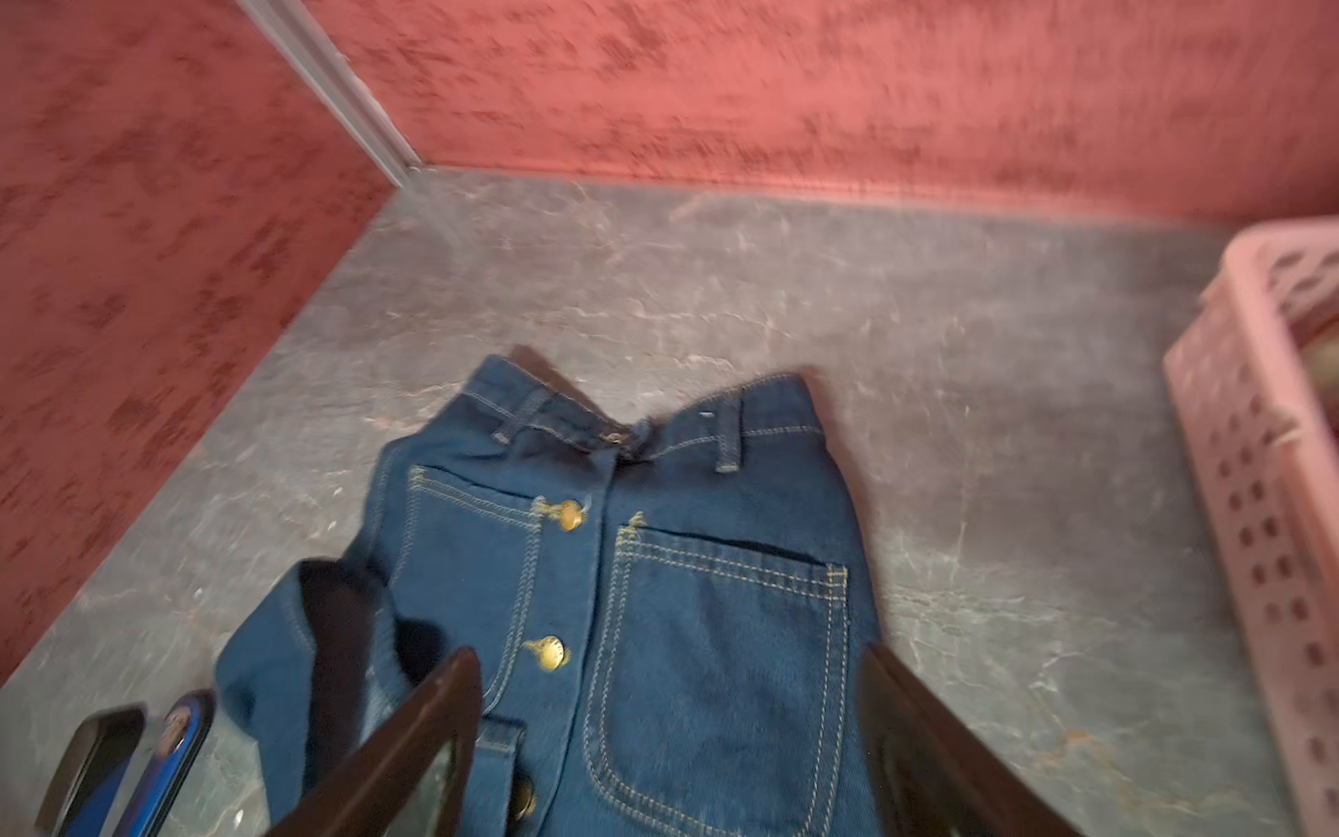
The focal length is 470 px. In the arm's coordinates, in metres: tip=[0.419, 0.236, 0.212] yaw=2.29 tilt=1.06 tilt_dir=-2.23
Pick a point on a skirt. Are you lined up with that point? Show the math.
Skirt: pixel (710, 616)
Going straight down, the gripper lands at: (768, 702)
Gap right in the image ≈ -0.026 m
Gap up in the image ≈ 0.039 m
Image right, in the arm's axes = (cos(yaw), sin(yaw)) = (cos(2.29), sin(2.29)) = (-0.659, 0.752)
Image up, in the arm's axes = (-sin(yaw), cos(yaw)) = (-0.752, -0.659)
Move = gap right · image right + gap up · image up = -0.026 · (-0.659, 0.752) + 0.039 · (-0.752, -0.659) = (-0.012, -0.045) m
Target = tip + move = (0.419, 0.236) + (-0.012, -0.045) = (0.407, 0.191) m
Distance to move = √((-0.012)² + (-0.045)²) = 0.047 m
Lined up (within 0.02 m)? 0.047 ≥ 0.02, so no
